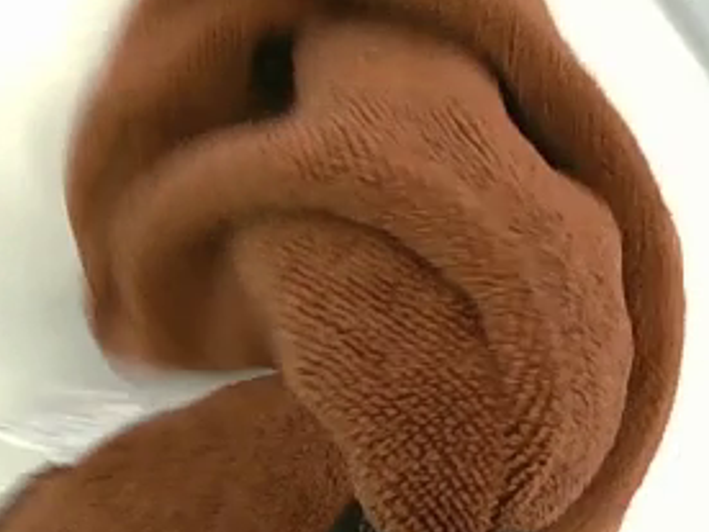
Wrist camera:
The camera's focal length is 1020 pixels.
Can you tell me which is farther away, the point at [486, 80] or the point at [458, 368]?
I'd go with the point at [486, 80].
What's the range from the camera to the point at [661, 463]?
Its depth is about 0.394 metres.
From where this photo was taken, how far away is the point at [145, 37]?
It's roughly 0.177 metres from the lens.
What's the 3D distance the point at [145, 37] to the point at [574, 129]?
Looks like 0.074 metres.
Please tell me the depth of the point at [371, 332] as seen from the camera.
Looks like 0.118 metres.
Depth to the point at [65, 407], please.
Around 0.268 metres.
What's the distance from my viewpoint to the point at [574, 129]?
About 0.153 metres.
